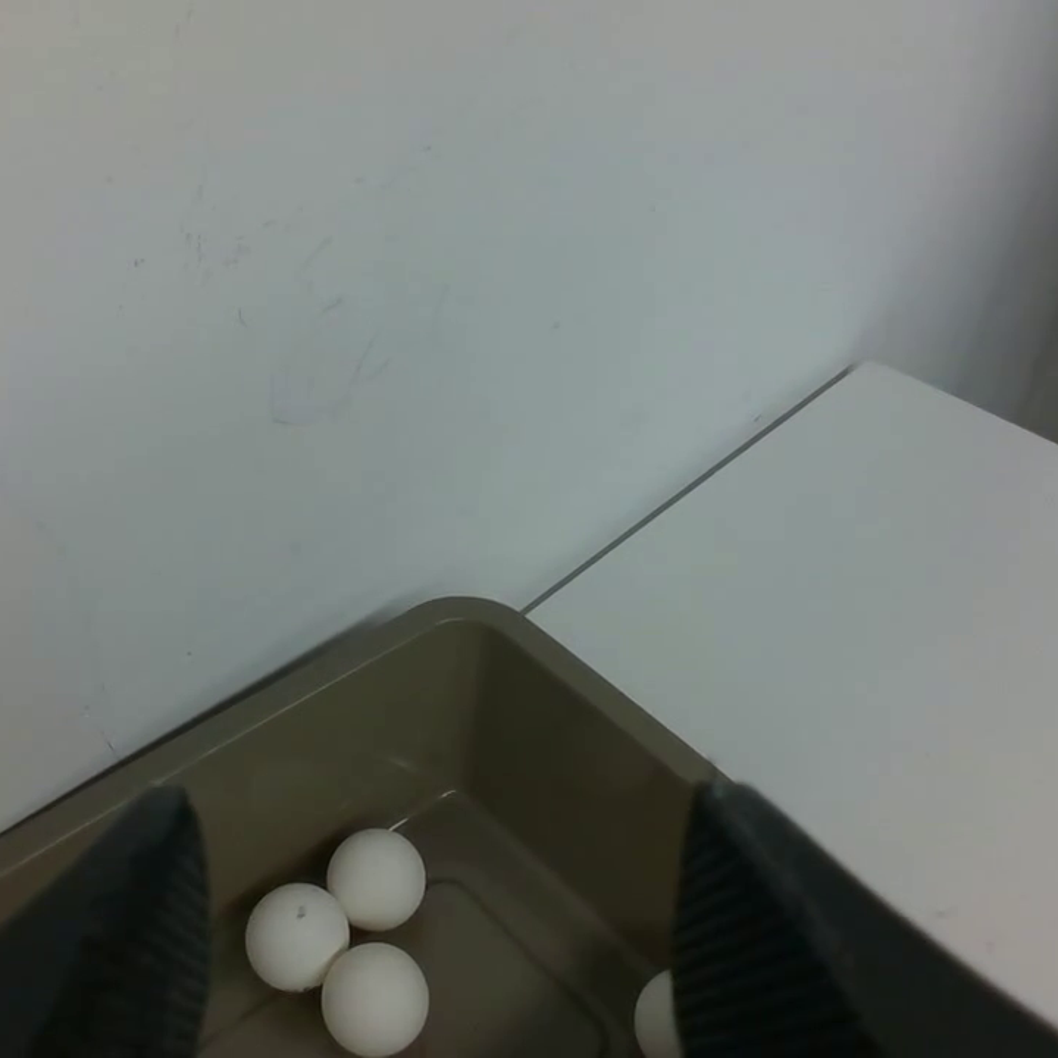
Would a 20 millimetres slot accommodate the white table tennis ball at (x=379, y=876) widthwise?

no

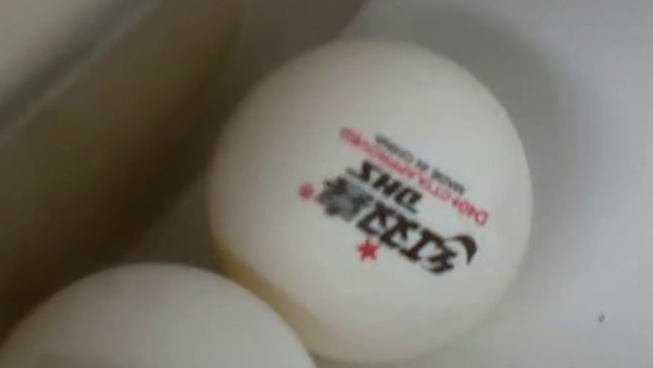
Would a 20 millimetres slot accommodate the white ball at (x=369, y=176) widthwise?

no

